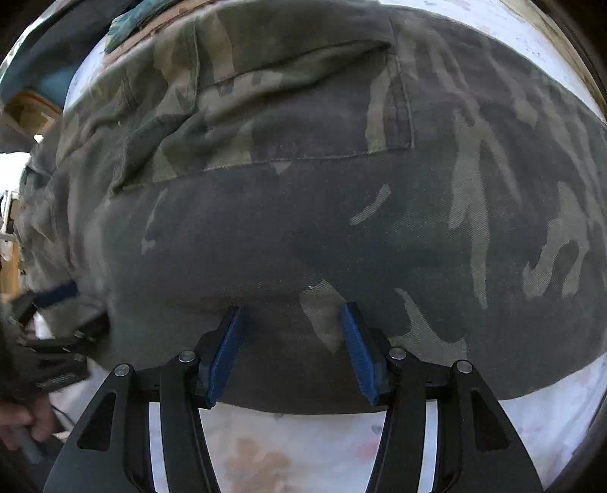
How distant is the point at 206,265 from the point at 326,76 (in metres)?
0.14

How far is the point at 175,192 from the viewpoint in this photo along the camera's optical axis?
137 mm

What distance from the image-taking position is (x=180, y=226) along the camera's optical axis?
13.5cm

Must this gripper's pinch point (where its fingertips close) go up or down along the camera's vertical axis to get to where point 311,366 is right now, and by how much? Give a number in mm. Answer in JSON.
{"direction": "down", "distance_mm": 25}

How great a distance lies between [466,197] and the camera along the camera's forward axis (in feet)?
0.32

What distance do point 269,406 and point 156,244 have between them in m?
0.13

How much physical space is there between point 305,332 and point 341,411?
2.21 inches

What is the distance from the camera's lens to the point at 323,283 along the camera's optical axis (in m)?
0.12

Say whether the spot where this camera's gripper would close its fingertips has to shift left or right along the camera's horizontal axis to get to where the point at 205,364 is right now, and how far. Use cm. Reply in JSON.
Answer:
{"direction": "left", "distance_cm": 3.3}

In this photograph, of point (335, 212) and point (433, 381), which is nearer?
point (433, 381)

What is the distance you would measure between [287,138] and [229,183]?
42 millimetres

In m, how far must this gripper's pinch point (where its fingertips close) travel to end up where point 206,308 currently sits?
0.05

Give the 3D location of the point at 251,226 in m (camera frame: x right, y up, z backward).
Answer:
(-0.023, 0.014, -0.124)

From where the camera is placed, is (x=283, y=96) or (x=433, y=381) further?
(x=283, y=96)

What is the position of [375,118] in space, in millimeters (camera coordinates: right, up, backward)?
(43, 73, -107)

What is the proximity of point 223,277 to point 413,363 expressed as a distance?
0.10m

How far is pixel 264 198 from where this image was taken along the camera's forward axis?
12.2cm

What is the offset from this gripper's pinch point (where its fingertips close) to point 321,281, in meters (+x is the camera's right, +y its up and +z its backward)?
(0.012, 0.022, 0.013)

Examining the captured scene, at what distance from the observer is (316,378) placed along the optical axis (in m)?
0.12

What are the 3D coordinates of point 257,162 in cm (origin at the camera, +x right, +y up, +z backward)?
(-2.1, 5.1, -12.3)

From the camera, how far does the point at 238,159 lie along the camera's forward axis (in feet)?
0.41

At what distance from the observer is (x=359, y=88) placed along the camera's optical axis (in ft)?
0.35

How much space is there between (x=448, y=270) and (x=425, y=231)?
0.079ft

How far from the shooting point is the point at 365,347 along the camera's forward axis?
81 mm
